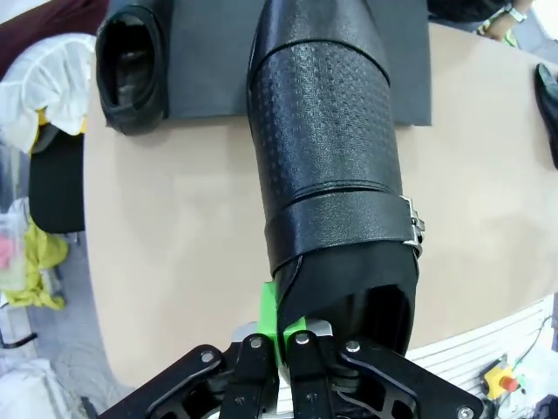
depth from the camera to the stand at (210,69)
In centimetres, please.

approximately 35.8 cm

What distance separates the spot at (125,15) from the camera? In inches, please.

approximately 9.8 in

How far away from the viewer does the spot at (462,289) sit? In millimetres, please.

approximately 487 mm

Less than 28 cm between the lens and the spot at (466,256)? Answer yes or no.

no

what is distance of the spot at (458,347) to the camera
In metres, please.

approximately 0.636 m

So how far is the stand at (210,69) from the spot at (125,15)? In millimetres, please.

approximately 131 mm

